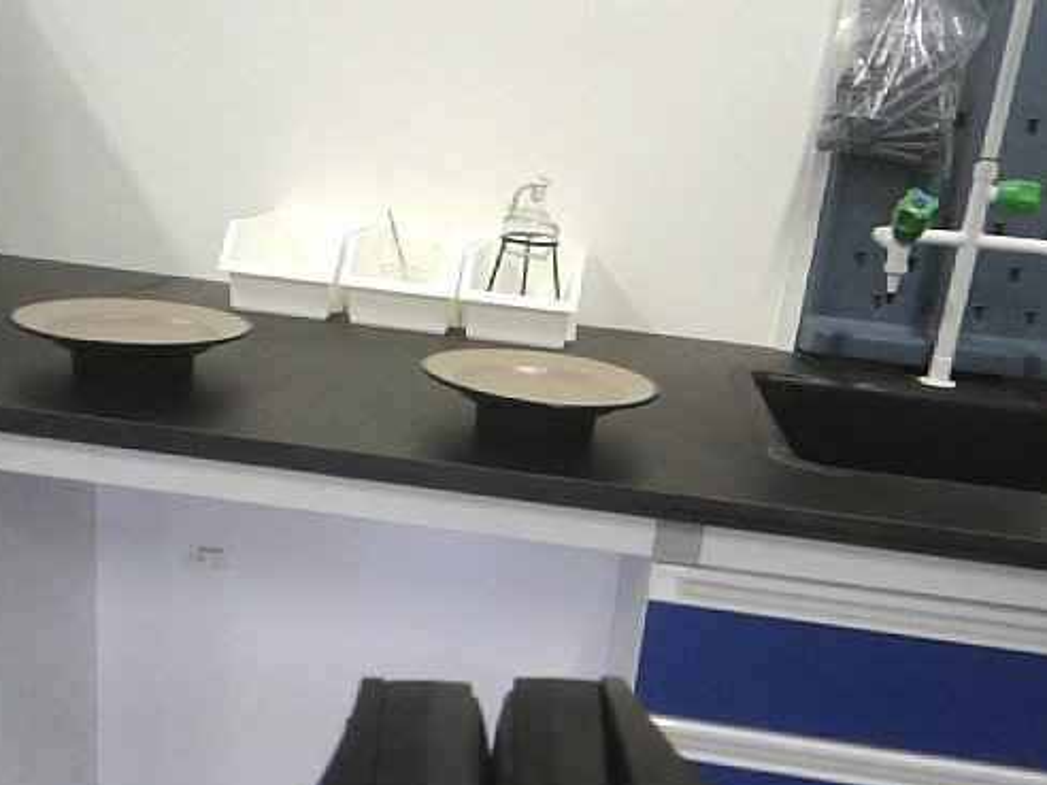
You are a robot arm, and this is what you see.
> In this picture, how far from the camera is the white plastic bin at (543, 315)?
136.6 centimetres
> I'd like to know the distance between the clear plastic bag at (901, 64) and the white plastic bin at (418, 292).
68.9 centimetres
